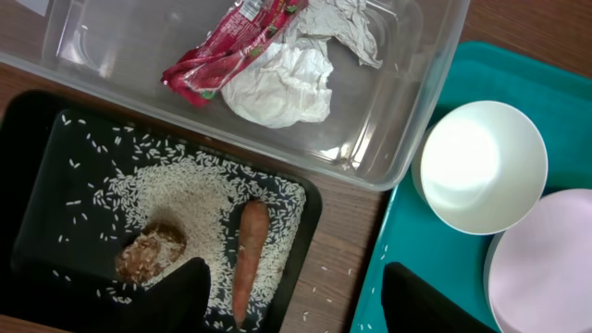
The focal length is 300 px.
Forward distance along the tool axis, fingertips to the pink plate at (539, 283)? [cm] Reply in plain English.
Moving straight along its axis, the tool tip reaches the level of the pink plate at (539, 283) after 16.6cm.
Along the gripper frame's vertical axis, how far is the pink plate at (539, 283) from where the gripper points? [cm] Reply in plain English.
The up/down offset of the pink plate at (539, 283) from the tool axis, in the tool frame, is 18.5cm down.
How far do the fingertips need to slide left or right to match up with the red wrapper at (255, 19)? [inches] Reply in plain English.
The sideways correction needed to align the end effector with the red wrapper at (255, 19) is 1.4in left.
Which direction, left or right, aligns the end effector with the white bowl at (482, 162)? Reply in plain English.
Relative to the end effector, the white bowl at (482, 162) falls on the right.
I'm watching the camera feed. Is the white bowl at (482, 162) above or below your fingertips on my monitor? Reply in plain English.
The white bowl at (482, 162) appears above the fingertips in the photo.
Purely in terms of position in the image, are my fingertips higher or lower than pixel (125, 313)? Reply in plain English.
In the image, the fingertips appear higher than pixel (125, 313).
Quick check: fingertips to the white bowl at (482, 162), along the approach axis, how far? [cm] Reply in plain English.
The gripper's remaining advance to be level with the white bowl at (482, 162) is 21.1cm.
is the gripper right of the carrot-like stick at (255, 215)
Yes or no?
yes
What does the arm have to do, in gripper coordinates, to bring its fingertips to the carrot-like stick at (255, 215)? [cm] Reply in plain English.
Measured from the fingertips in the gripper frame, the carrot-like stick at (255, 215) lies 3.7cm left, 8.7cm down and 15.4cm forward.
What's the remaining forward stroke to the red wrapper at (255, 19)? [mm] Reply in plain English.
For the fingertips to be even with the red wrapper at (255, 19), the arm must advance 223mm.
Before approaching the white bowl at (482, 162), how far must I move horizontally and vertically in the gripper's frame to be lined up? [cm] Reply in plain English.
The in-plane displacement from the gripper axis to the white bowl at (482, 162) amounts to 19.3cm right and 6.0cm down.
